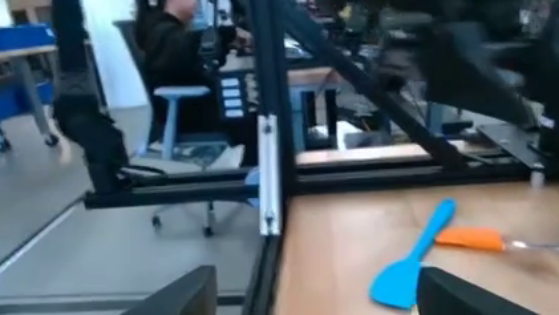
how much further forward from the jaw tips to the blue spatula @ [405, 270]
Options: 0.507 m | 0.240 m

0.240 m

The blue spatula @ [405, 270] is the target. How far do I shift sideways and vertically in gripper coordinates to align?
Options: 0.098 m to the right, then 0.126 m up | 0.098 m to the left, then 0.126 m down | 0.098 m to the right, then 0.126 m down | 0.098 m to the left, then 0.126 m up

0.098 m to the right, then 0.126 m down

